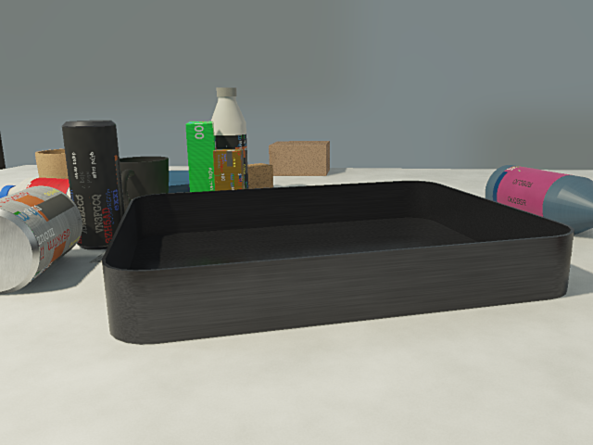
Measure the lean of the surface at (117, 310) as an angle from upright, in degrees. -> 0
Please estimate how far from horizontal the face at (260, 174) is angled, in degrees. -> 90
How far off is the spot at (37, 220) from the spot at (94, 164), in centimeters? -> 10.9
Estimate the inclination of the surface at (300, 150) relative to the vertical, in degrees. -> 1
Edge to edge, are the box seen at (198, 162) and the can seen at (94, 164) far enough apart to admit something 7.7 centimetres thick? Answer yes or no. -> Yes.
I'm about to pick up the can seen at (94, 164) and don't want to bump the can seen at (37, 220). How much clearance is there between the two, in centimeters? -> 1.3
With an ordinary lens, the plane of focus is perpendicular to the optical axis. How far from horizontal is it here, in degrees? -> 76
